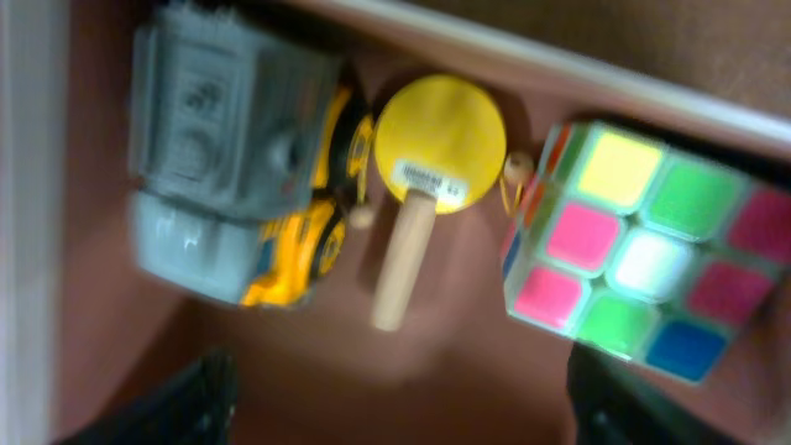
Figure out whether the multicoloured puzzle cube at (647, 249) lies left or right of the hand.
Right
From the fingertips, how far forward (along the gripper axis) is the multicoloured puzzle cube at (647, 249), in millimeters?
19mm
